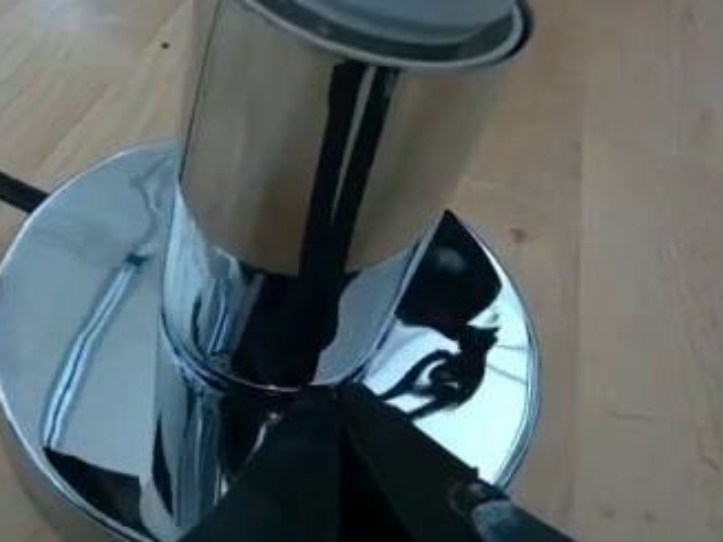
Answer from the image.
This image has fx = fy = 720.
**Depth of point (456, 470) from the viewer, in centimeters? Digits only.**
8

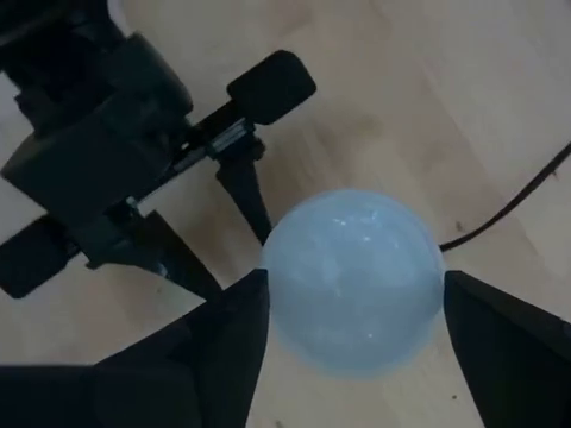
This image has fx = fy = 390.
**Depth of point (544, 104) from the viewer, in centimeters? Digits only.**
24

